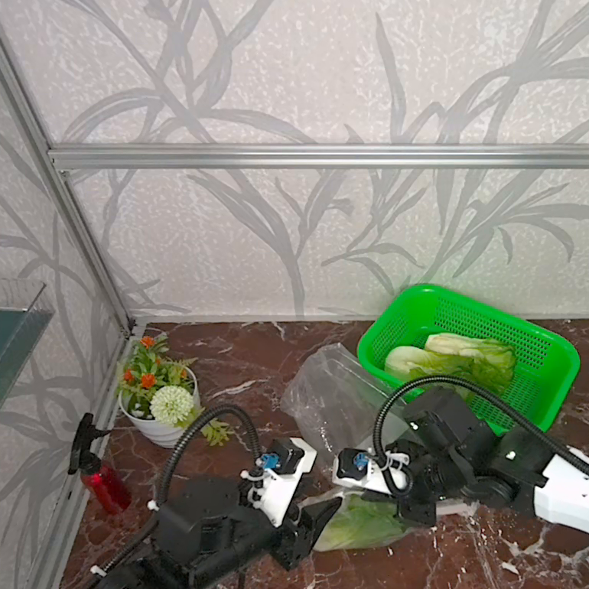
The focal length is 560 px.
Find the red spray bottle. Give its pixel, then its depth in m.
(112, 495), 0.916 m
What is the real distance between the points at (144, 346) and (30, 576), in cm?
42.8
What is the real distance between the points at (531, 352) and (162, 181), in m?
0.76
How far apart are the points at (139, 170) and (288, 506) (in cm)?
70.8
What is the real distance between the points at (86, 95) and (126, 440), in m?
0.58
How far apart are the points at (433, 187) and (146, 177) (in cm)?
51.7
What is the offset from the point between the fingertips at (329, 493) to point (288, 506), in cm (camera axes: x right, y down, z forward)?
-3.7, -0.8, -9.8
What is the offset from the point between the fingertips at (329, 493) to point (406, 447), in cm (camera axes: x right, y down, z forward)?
9.7, -5.9, -0.2
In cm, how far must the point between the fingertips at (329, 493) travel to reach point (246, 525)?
13.4
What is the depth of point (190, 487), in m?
0.54
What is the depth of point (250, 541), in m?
0.59
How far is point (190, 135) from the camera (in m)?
0.95
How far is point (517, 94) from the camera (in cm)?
90.6
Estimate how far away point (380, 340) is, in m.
1.11
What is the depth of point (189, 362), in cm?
98.1
